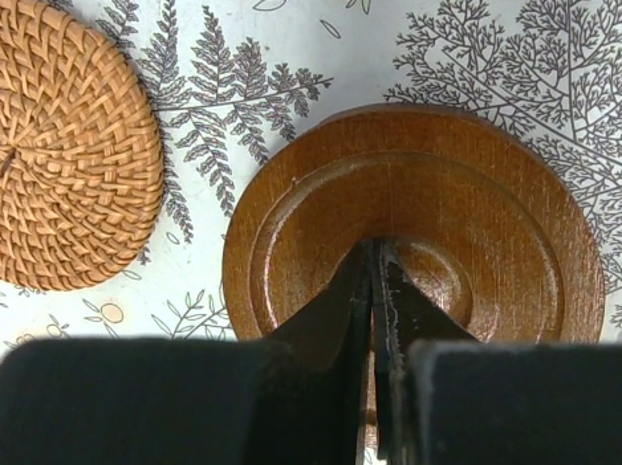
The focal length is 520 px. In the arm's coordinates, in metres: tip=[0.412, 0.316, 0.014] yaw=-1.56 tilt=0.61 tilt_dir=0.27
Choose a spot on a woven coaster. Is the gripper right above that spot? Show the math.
Woven coaster: pixel (55, 149)
Where the gripper would land: (377, 243)
Error right in the picture: about -0.100 m
Error up in the picture: about 0.027 m
Picture right, in the arm's axes = (cos(yaw), sin(yaw)) = (cos(-1.56), sin(-1.56)) = (0.011, -1.000)
Picture up, in the arm's axes = (-sin(yaw), cos(yaw)) = (1.000, 0.011)
Move = error right * picture right + error up * picture up = -0.100 * (0.011, -1.000) + 0.027 * (1.000, 0.011) = (0.026, 0.100) m
Target = tip + move = (0.412, 0.316) + (0.026, 0.100) = (0.438, 0.416) m
Distance to move = sqrt(0.026^2 + 0.100^2) = 0.103 m
Lined up (within 0.02 m)? 0.103 >= 0.02, so no
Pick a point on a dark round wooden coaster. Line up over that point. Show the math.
Dark round wooden coaster: pixel (496, 244)
Where the gripper would land: (377, 243)
Error right in the picture: about 0.034 m
Error up in the picture: about 0.006 m
Picture right, in the arm's axes = (cos(yaw), sin(yaw)) = (cos(-1.56), sin(-1.56)) = (0.011, -1.000)
Picture up, in the arm's axes = (-sin(yaw), cos(yaw)) = (1.000, 0.011)
Move = error right * picture right + error up * picture up = 0.034 * (0.011, -1.000) + 0.006 * (1.000, 0.011) = (0.006, -0.034) m
Target = tip + move = (0.412, 0.316) + (0.006, -0.034) = (0.418, 0.282) m
Distance to move = sqrt(0.006^2 + (-0.034)^2) = 0.035 m
Lined up before the move (within 0.02 m)? 0.035 >= 0.02, so no
